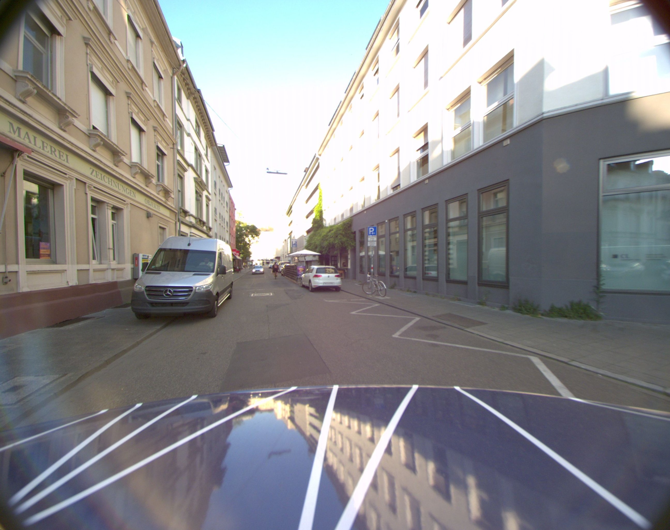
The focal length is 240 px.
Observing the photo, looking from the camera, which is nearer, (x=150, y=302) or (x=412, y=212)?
(x=150, y=302)

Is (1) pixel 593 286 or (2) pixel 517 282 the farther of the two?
(2) pixel 517 282

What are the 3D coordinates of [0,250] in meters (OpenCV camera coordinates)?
(-6.80, -0.35, 4.77)

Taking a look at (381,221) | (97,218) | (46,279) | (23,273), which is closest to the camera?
(23,273)

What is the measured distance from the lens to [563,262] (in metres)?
5.82

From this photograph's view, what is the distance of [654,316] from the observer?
17.0 ft

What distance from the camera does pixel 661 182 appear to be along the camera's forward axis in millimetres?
5317

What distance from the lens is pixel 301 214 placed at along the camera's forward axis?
135 ft

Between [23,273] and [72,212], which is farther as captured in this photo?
[72,212]

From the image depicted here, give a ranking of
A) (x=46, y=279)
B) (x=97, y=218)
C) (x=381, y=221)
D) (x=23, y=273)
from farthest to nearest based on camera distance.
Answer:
(x=381, y=221) > (x=97, y=218) > (x=46, y=279) > (x=23, y=273)

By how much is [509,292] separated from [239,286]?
17117 millimetres

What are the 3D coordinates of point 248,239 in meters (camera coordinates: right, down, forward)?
(-23.53, -7.48, 62.76)

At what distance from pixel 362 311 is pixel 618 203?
7.04 meters

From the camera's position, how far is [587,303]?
5638 millimetres

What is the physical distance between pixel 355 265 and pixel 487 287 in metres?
12.3

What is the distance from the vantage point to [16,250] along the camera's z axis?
5.08m

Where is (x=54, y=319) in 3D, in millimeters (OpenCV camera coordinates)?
(-6917, 1269, 5772)

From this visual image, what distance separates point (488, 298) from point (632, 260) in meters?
3.13

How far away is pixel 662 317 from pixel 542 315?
2044 mm

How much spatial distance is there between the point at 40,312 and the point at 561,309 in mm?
12488

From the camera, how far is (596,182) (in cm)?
551

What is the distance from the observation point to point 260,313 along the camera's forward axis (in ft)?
27.3

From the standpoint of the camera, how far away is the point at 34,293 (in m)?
5.55
